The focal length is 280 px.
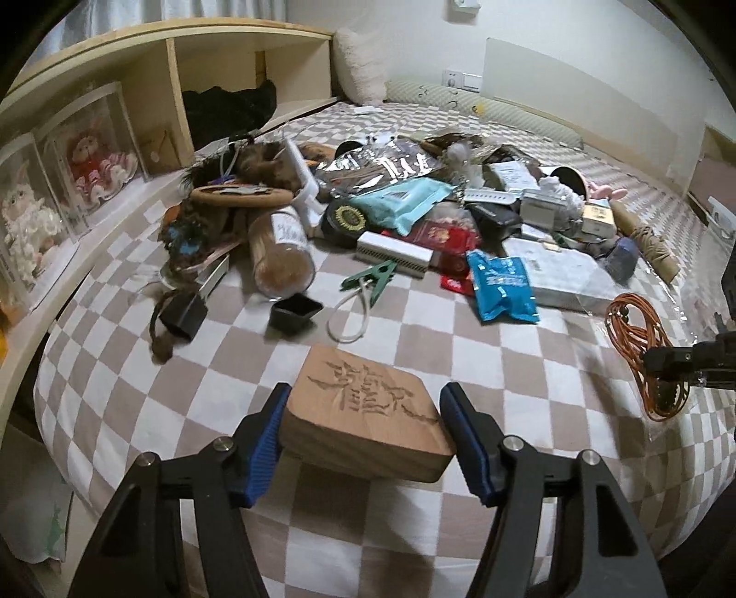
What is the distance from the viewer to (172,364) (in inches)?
6.44

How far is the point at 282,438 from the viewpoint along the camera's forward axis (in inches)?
3.41

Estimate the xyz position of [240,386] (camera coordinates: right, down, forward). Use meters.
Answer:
(-0.078, 0.044, 0.161)

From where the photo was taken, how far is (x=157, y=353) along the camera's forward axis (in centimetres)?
16.1

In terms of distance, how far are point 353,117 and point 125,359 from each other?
79.2cm

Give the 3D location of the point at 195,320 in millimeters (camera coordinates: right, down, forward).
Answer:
(-124, 3, 180)

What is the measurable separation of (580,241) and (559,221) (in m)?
0.056

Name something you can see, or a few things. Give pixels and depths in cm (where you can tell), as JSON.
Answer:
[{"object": "blue packet", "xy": [504, 285], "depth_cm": 21.6}, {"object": "wooden shelf", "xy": [175, 88]}, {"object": "carved wooden block", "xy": [368, 410], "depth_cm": 9.8}]

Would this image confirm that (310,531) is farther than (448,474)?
No

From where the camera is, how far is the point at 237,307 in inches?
7.97

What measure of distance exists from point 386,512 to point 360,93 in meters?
1.094

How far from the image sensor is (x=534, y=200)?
12.09 inches

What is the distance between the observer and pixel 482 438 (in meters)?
0.076

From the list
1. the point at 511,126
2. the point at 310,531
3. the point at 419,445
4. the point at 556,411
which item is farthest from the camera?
the point at 511,126

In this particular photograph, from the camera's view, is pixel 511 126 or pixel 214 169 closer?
pixel 214 169

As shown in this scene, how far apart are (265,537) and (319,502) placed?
37 mm

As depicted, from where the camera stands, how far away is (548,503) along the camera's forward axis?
116 mm

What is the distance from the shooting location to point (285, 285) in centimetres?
20.6
